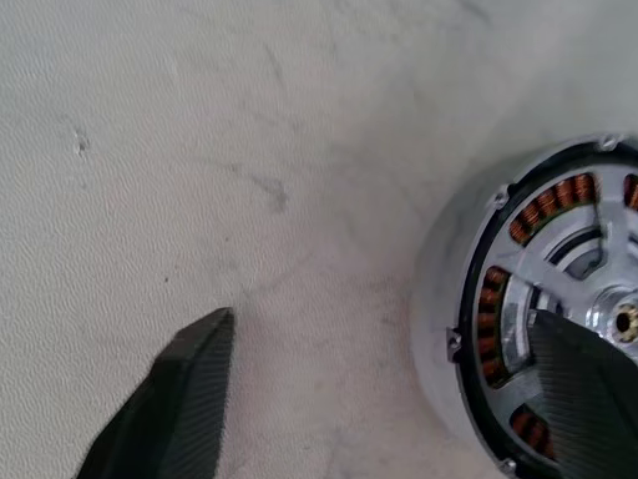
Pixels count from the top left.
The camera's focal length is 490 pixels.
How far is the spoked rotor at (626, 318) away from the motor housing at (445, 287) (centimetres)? About 4 cm
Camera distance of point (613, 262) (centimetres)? About 10 cm
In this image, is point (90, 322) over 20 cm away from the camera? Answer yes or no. No
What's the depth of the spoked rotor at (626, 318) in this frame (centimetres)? About 10 cm
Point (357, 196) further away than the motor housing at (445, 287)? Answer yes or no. Yes
